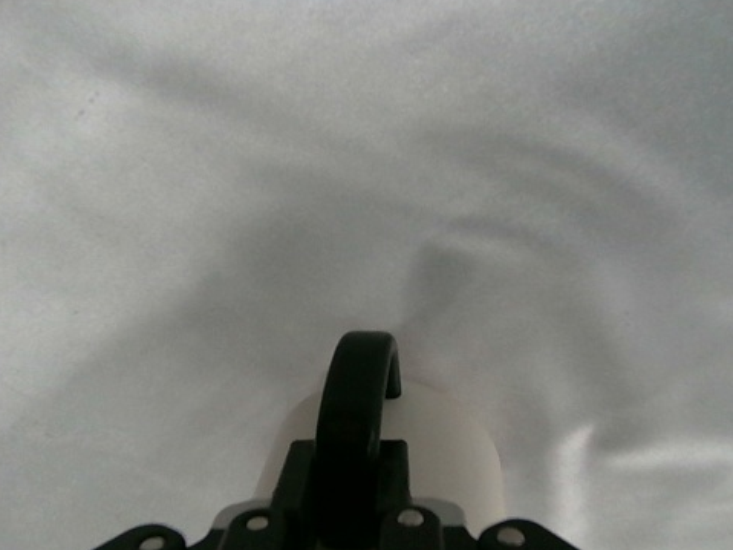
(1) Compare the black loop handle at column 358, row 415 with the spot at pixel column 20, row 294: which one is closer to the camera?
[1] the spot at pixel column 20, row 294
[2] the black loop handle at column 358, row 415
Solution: 2
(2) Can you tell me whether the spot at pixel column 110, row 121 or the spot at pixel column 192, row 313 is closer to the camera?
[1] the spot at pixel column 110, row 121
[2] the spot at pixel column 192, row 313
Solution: 1
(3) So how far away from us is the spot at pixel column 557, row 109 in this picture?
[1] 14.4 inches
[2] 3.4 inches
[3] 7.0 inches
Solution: 3
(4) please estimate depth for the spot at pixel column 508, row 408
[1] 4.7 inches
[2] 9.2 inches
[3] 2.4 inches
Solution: 2
